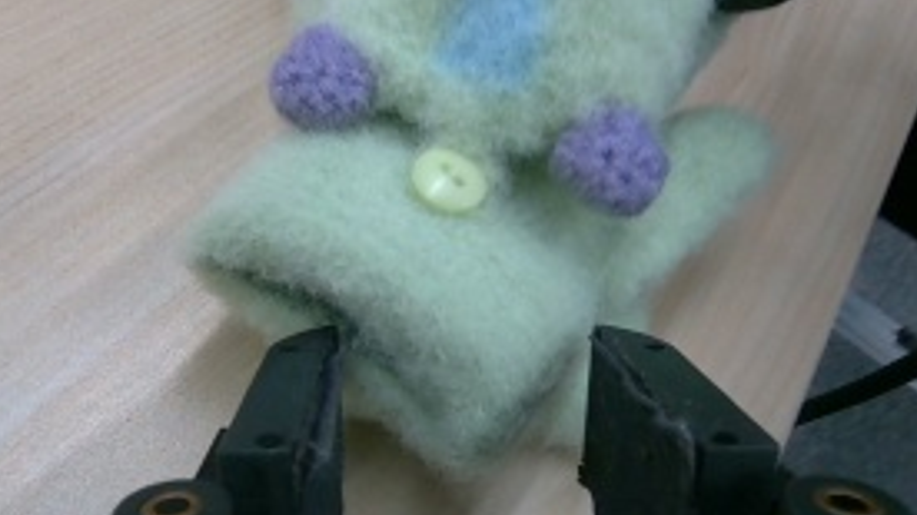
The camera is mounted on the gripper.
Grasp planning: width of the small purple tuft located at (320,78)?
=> Maybe 1.5 cm.
